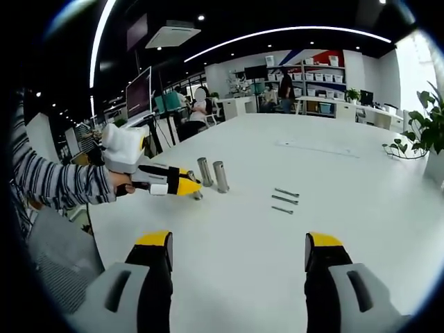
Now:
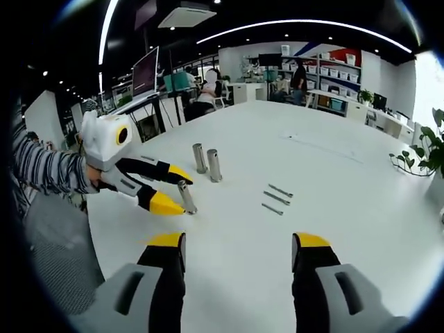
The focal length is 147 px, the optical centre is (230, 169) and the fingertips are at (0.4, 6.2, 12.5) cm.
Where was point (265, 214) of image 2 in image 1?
[276, 216]
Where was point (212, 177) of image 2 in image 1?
[219, 189]
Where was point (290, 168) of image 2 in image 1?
[292, 171]
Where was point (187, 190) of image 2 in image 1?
[200, 200]
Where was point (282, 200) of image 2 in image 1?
[290, 200]
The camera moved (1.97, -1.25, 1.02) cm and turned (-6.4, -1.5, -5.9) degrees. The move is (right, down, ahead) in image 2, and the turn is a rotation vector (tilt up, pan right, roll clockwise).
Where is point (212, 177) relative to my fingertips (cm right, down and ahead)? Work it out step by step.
Match in image 1: (219, 189)
Lens distortion: small
With the camera's turn undone = (219, 189) rotated by (6.4, 1.5, 5.9) degrees = (222, 171)
Shift in x = 222 - 212 = 10 px
Pixels from centre = 222 - 230 = -8 px
Depth = (focal length * move right - pixels from centre * move ahead) / shift = (147 * 1.97 - (-8) * 1.02) / 10 = (289.59 - (-8.16)) / 10 = 297.75 / 10 = 29.8 cm
Right of the camera = (x - centre x) * depth / focal length = (212 - 230) * 29.8 / 147 = -3.6 cm
Down from the camera = (y - centre y) * depth / focal length = (177 - 169) * 29.8 / 147 = 1.6 cm
Offset = (right, down, depth) - fingertips = (-3.6, 1.6, 29.8) - (0.4, 6.2, 12.5) = (-4.0, -4.6, 17.3) cm
Between the fingers? no
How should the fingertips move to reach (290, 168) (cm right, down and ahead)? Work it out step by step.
Match in image 1: (292, 171)
Lens distortion: small
With the camera's turn undone = (292, 171) rotated by (6.4, 1.5, 5.9) degrees = (297, 161)
Shift in x = 297 - 290 = 7 px, too small to triangulate
Depth by eye ~ 30.9 cm
Right of the camera ~ 13.3 cm
Down from the camera ~ -0.3 cm
Offset = (right, down, depth) - fingertips = (13.3, -0.3, 30.9) - (0.4, 6.2, 12.5) = (12.9, -6.5, 18.4) cm
Between the fingers? no
